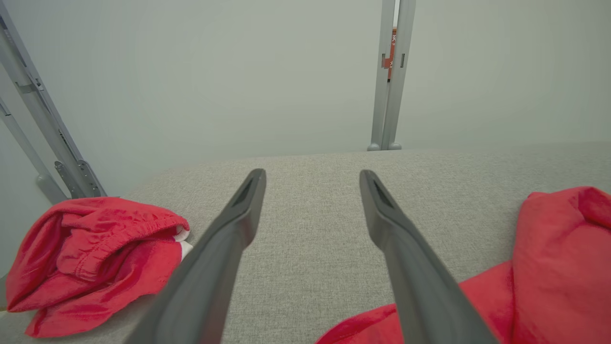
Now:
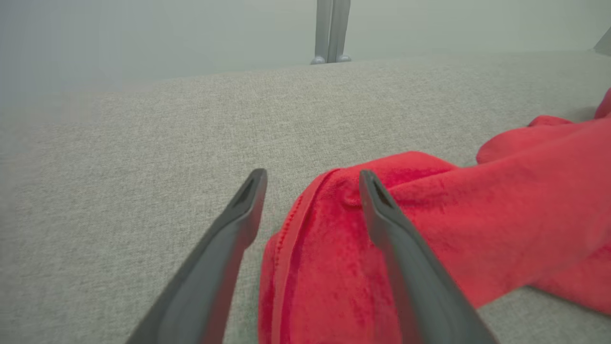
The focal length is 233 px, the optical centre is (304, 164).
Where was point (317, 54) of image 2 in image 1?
[372, 141]
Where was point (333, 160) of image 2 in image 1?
hidden
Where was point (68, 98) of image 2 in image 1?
[220, 163]
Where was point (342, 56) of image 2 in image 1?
[393, 143]
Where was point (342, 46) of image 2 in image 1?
[393, 134]
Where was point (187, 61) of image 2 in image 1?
[276, 144]
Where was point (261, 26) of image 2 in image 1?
[331, 122]
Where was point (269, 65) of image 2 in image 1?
[334, 148]
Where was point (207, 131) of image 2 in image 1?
[303, 188]
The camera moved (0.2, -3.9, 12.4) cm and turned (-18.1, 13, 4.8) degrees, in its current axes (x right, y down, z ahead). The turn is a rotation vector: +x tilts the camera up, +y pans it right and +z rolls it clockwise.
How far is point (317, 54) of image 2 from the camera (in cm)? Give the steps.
In image 1: (372, 141)
Lens distortion: small
Corrected for the turn = (372, 141) rotated by (18.1, -13, -4.8) degrees = (315, 60)
Shift in y = 60 - 54 = 6 px, too small to triangulate
Depth by eye ≈ 57.4 cm
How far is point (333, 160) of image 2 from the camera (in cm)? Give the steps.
In image 1: hidden, so can't triangulate
Depth by eye ≈ 17.1 cm
